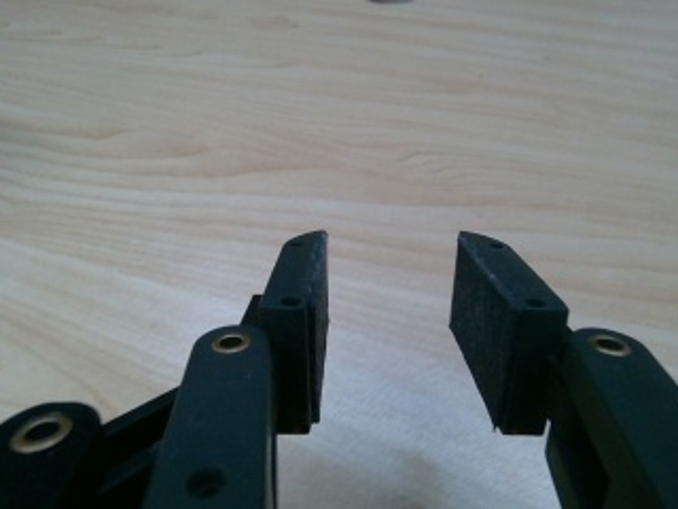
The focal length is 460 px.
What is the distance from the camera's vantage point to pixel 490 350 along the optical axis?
0.081 metres

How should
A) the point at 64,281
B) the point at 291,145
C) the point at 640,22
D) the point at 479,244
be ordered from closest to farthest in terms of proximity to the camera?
the point at 479,244 < the point at 64,281 < the point at 291,145 < the point at 640,22

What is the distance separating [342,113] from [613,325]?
17.2 centimetres

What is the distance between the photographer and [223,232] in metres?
0.196

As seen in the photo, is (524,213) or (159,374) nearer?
(159,374)

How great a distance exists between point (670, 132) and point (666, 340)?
0.464 feet

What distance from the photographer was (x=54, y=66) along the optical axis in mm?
308

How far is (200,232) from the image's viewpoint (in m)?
0.197

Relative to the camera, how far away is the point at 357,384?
148 millimetres

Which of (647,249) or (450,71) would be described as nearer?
(647,249)

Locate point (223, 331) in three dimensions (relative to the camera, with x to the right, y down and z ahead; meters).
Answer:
(-0.018, 0.012, 0.072)

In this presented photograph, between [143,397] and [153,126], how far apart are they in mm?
162

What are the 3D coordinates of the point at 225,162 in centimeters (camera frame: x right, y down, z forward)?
(-5.6, -4.6, 22.9)

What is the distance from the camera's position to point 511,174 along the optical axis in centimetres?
21.8

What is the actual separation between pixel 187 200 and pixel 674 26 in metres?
0.372

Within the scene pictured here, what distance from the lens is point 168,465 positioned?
0.049 meters

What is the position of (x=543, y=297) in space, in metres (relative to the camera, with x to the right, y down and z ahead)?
(0.033, 0.007, 0.073)

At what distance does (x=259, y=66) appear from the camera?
300 millimetres

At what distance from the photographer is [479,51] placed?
30.7cm

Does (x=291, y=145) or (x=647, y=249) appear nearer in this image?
(x=647, y=249)

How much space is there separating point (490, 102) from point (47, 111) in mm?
255

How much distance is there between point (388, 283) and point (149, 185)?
124 mm

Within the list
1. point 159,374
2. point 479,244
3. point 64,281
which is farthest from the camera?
point 64,281
